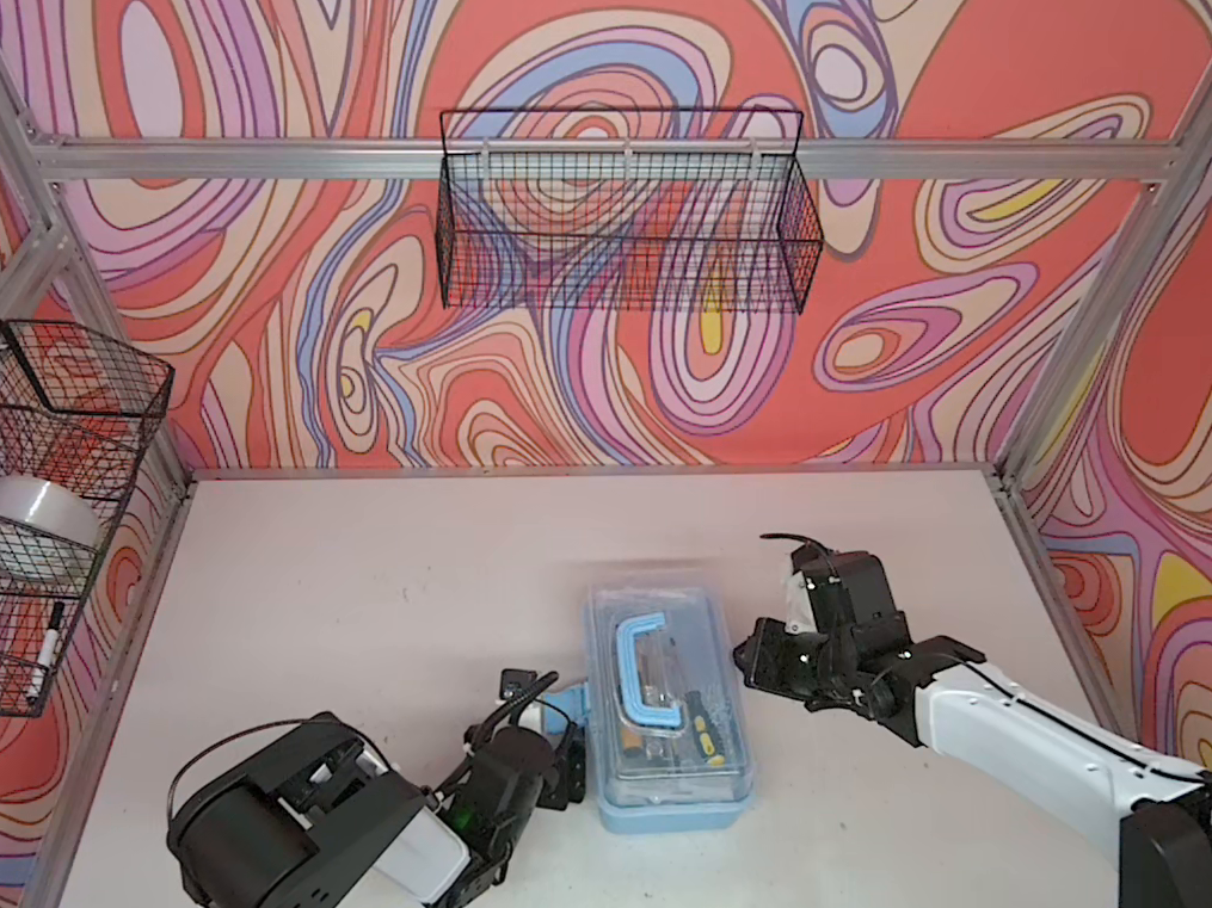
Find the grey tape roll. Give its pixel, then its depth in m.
(38, 526), 0.726 m
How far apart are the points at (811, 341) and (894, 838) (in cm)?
61.7
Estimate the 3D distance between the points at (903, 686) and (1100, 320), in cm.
71.7
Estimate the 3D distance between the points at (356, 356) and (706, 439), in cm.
49.4
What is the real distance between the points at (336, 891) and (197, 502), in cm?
85.0
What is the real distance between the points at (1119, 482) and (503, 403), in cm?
77.6
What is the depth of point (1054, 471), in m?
1.193
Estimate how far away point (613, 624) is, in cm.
92.0
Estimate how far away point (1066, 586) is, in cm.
117.3
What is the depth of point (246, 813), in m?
0.507
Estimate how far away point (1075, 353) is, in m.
1.112
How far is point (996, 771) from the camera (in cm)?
58.2
